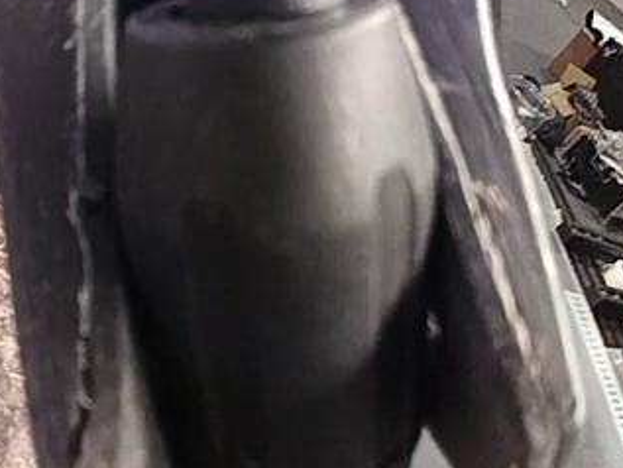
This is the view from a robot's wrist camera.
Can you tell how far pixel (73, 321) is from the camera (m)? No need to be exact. ~0.04 meters
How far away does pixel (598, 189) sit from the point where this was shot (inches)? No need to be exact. ~123 inches
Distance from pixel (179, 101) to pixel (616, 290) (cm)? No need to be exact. ~94 centimeters
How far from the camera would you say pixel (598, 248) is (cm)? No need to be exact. ~93 centimeters
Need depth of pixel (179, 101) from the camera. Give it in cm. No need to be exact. ~4 centimeters
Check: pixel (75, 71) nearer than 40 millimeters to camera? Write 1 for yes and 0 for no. 0
